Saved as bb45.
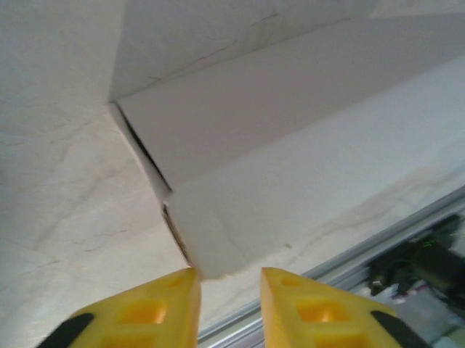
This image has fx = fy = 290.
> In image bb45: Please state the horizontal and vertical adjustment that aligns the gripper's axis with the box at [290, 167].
2.5 centimetres right; 2.3 centimetres up
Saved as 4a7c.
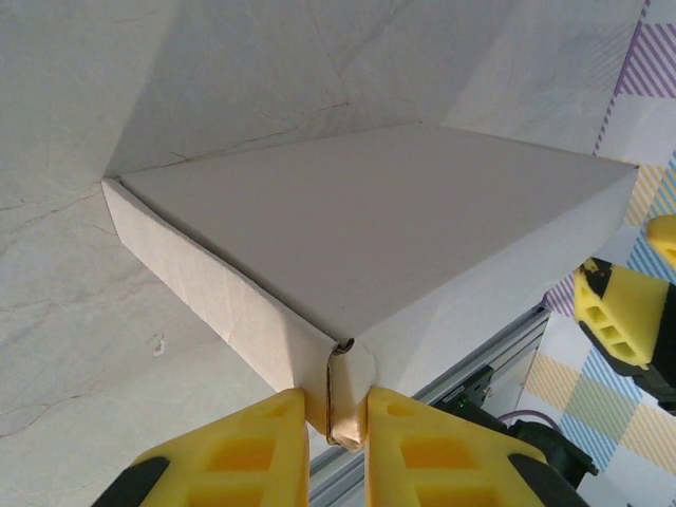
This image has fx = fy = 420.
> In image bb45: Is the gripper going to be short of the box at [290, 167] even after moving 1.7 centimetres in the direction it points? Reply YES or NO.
YES
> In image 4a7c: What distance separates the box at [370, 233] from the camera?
11.5 centimetres
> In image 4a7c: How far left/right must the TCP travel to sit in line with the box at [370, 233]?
1.0 centimetres right
